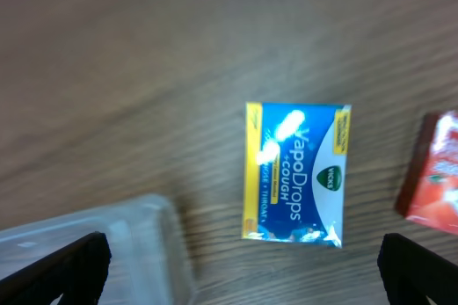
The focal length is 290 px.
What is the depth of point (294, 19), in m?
0.248
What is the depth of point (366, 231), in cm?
24.8
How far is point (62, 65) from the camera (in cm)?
28.5
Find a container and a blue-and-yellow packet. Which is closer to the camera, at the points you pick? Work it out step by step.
Container: pixel (149, 277), depth ≈ 28.2 cm
Blue-and-yellow packet: pixel (296, 132), depth ≈ 22.4 cm
Comparison: 22.4 < 28.2
Closer to the camera: blue-and-yellow packet
